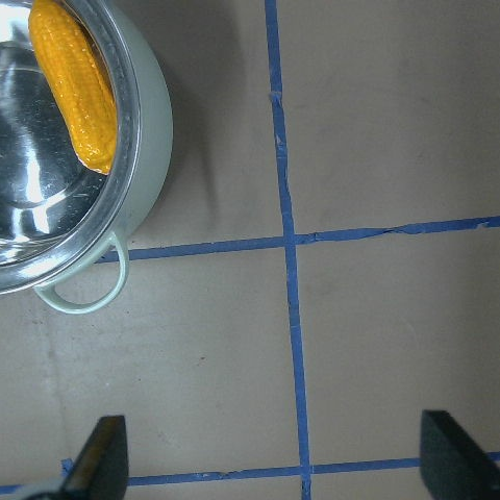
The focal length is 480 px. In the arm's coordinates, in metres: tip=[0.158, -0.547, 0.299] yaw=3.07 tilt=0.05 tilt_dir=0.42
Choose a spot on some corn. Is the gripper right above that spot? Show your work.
Corn: at (69, 63)
Going straight down, the gripper lands at: (261, 275)
Offset right in the picture ≈ -0.135 m
Offset up in the picture ≈ 0.172 m
Picture right, in the arm's axes = (cos(yaw), sin(yaw)) = (cos(3.07), sin(3.07)) = (-0.997, 0.072)
Picture up, in the arm's axes = (-sin(yaw), cos(yaw)) = (-0.072, -0.997)
Move = offset right × picture right + offset up × picture up = -0.135 × (-0.997, 0.072) + 0.172 × (-0.072, -0.997) = (0.122, -0.181) m
Goal = tip + move = (0.158, -0.547) + (0.122, -0.181) = (0.280, -0.728) m
Length of the move = √(0.122² + (-0.181)²) = 0.218 m
Lined up (within 0.02 m)? 0.218 ≥ 0.02, so no
